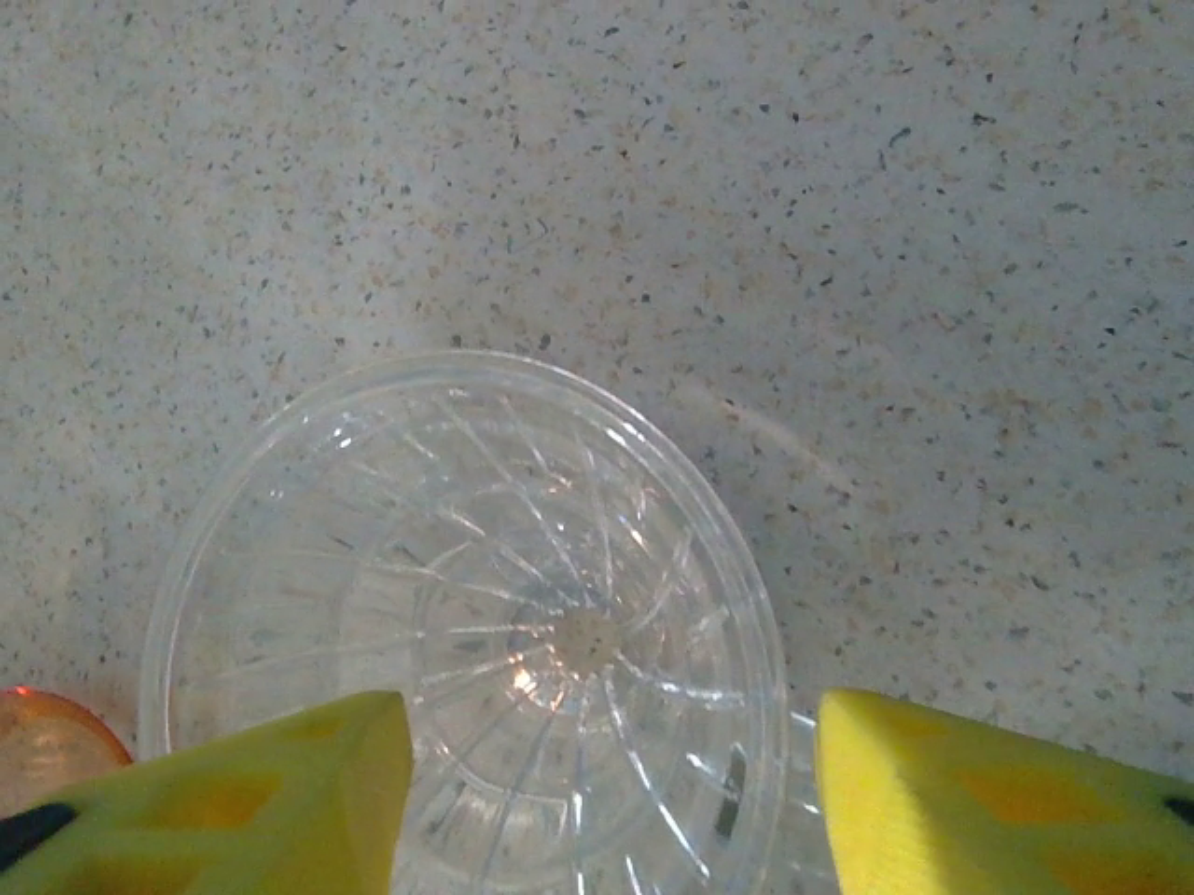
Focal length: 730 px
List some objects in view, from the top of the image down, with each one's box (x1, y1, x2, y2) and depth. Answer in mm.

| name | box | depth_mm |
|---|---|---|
| clear plastic bowl | [138, 352, 789, 895] | 183 |
| orange translucent cup | [0, 686, 132, 817] | 230 |

